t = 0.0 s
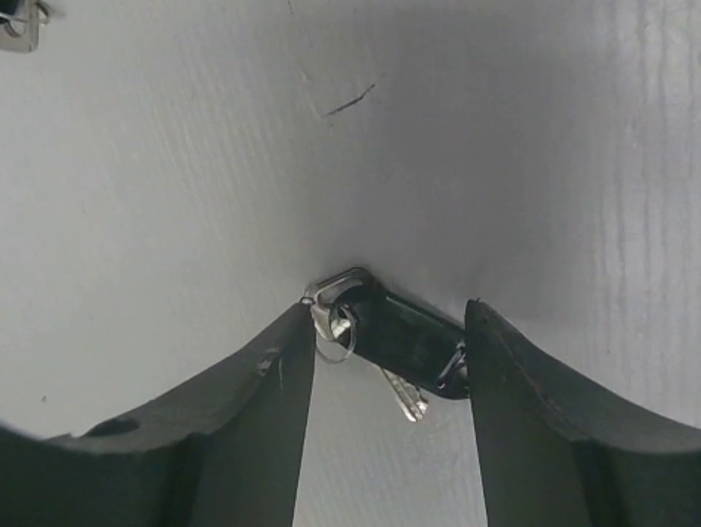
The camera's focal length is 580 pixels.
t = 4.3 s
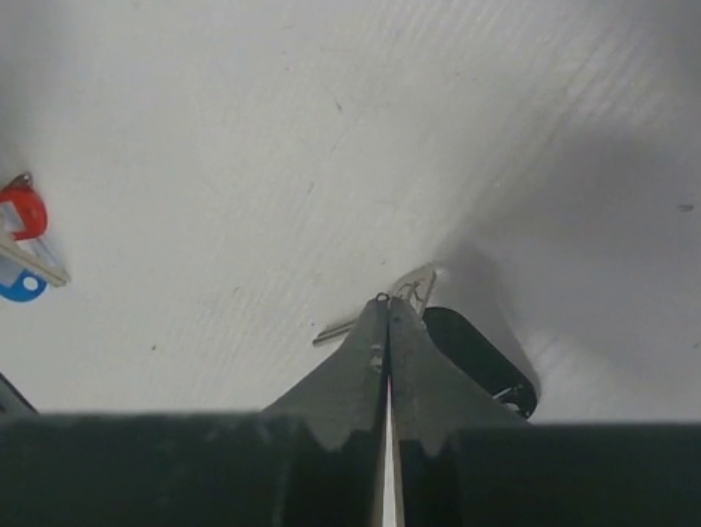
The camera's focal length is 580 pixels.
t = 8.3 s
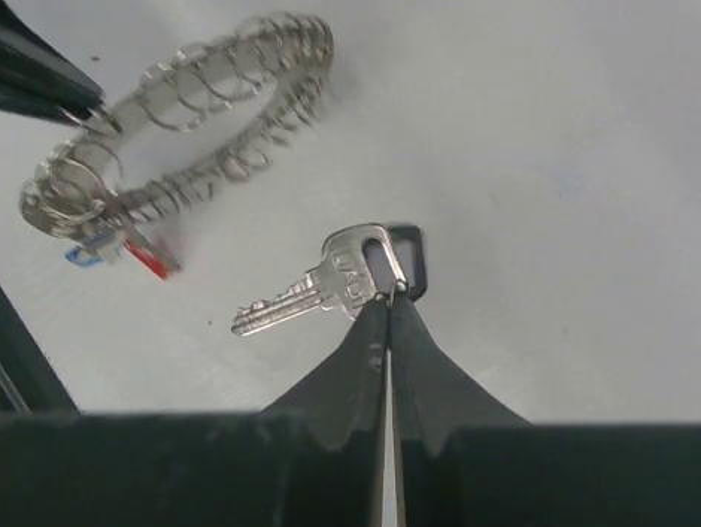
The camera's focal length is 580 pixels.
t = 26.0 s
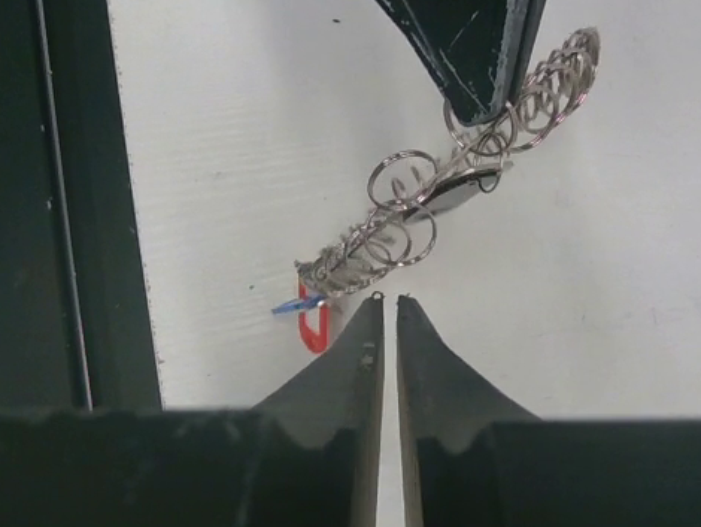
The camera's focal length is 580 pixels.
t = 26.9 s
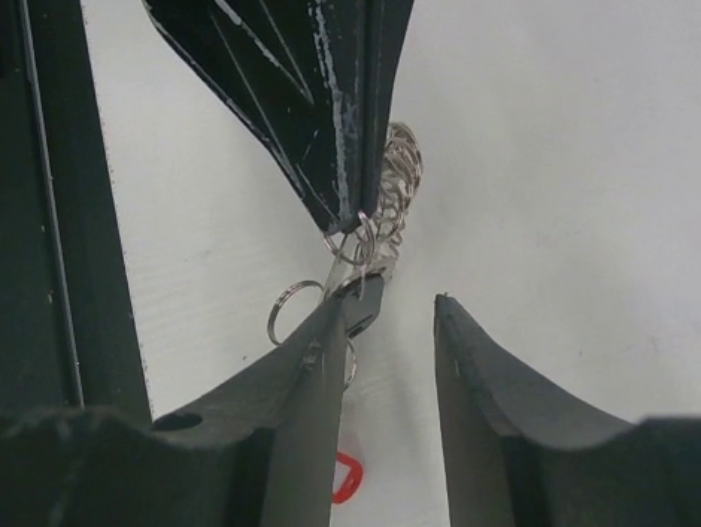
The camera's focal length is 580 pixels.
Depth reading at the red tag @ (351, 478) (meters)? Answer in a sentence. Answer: It's roughly 0.289 meters from the lens.
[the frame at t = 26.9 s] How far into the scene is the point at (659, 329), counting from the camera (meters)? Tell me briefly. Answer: 0.314 meters or so.
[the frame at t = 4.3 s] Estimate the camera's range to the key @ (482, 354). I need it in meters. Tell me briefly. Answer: Depth: 0.167 meters.
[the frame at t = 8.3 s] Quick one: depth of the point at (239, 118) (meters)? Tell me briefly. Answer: 0.336 meters or so.
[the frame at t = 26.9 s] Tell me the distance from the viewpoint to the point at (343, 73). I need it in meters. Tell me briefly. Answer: About 0.132 meters from the camera.
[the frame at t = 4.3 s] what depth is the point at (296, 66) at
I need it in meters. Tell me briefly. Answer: Roughly 0.177 meters from the viewpoint.
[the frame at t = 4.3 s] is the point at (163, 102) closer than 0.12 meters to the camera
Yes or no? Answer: no
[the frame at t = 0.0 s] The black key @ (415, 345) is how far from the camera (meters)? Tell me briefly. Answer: Roughly 0.161 meters from the viewpoint.
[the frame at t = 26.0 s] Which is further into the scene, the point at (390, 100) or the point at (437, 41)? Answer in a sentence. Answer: The point at (390, 100) is the farther one.
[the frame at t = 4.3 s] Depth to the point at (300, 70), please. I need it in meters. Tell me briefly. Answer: Approximately 0.177 meters.
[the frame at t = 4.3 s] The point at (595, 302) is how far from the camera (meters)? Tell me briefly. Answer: Roughly 0.153 meters from the viewpoint.
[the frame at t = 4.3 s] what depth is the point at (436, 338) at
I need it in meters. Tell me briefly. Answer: Depth: 0.171 meters.
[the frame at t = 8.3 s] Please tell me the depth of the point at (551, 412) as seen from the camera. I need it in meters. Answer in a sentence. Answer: That's 0.321 meters.
